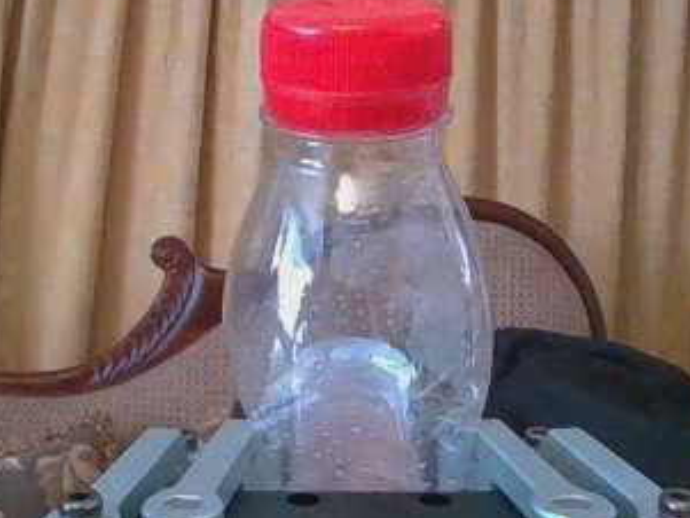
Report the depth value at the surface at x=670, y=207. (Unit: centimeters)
226.3 cm
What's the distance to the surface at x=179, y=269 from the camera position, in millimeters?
1631 mm
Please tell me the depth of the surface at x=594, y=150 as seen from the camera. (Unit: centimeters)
221.6 cm
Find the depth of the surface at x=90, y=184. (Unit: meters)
2.112 m
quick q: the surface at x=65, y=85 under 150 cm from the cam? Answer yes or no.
no
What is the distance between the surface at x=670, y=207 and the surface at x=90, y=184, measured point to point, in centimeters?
142.4 cm
